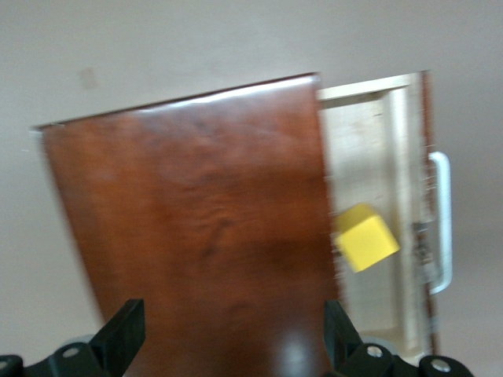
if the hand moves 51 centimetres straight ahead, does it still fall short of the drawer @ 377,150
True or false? false
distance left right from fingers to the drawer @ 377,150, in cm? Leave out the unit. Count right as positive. 19.7
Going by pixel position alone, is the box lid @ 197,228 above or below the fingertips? above
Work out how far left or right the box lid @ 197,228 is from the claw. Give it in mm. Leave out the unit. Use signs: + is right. -43
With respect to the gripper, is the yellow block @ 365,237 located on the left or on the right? right
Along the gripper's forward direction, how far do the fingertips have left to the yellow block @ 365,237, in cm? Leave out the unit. 19.9
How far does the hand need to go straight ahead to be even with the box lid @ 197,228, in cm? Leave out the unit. 12.4
